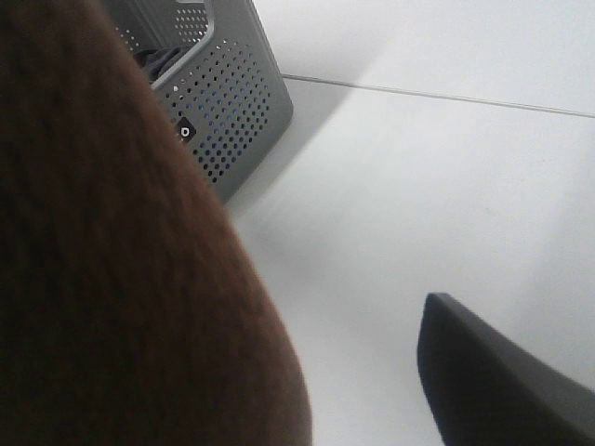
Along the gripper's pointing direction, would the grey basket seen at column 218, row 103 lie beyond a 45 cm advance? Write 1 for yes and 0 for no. 0
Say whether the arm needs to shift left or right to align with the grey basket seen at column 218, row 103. Left
